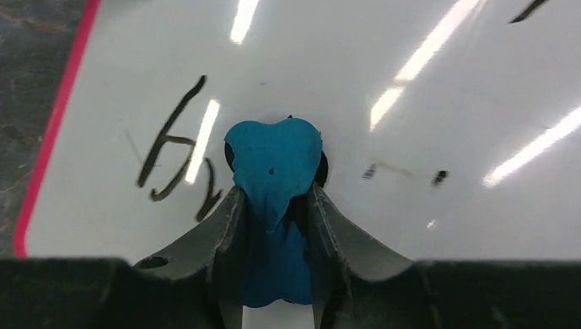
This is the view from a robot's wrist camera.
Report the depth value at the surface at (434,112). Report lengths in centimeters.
14.2 cm
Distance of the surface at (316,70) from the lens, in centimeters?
14.8 cm
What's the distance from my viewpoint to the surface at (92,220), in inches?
6.9 in
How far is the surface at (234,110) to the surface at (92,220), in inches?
3.5 in
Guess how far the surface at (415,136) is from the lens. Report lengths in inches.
5.7 in
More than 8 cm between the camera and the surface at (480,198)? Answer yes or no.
yes
